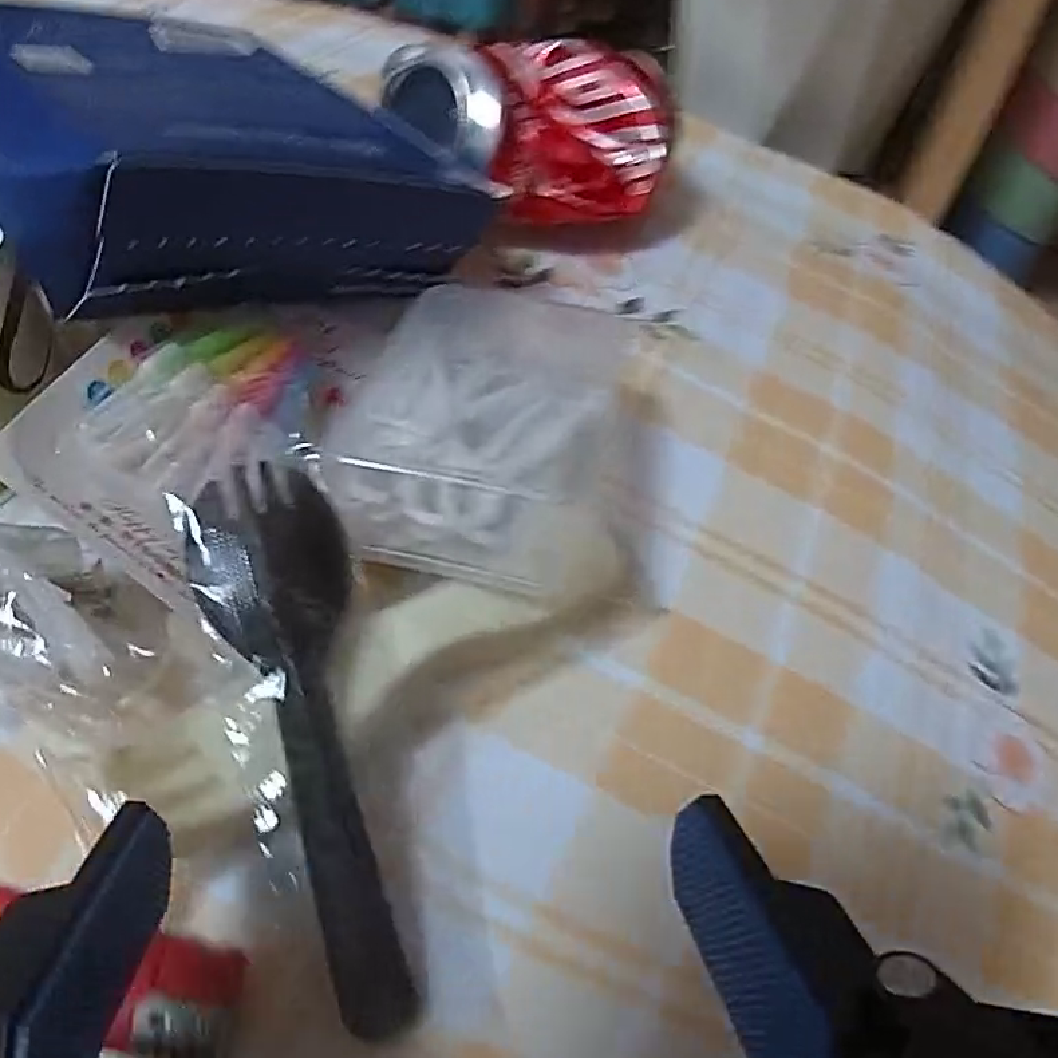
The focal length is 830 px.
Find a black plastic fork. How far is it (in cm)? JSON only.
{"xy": [311, 710], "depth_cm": 13.9}
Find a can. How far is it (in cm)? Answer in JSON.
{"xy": [557, 121], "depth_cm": 25.6}
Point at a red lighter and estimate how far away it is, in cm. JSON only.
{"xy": [193, 975], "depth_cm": 12.2}
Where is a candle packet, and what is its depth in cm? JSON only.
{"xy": [184, 389], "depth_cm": 16.0}
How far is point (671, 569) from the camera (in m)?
0.189
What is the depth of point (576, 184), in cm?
24.3
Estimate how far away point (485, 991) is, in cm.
13.5
